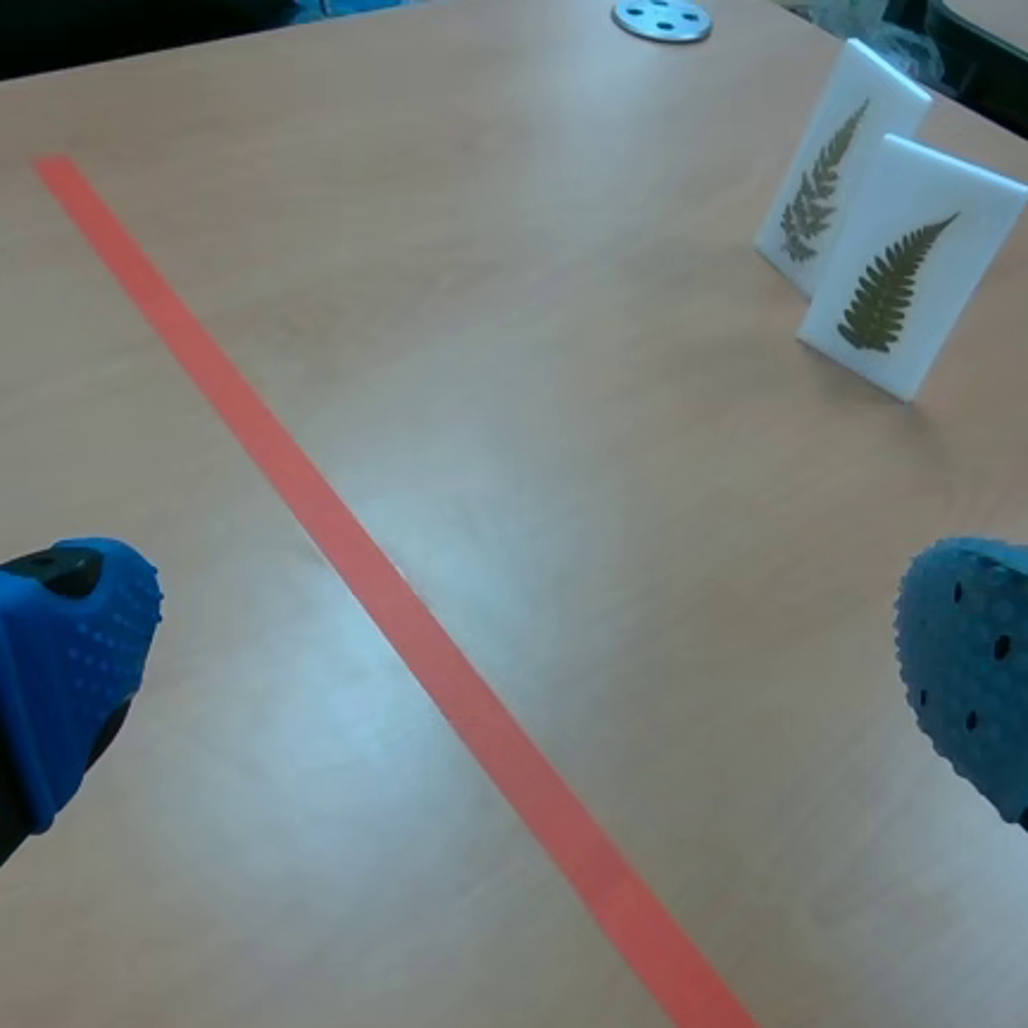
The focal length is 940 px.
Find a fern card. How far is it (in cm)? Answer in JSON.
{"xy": [931, 220], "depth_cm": 38.5}
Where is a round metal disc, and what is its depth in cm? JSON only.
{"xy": [655, 17], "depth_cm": 64.4}
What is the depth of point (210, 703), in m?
0.310
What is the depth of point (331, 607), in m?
0.337
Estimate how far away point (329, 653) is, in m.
0.325
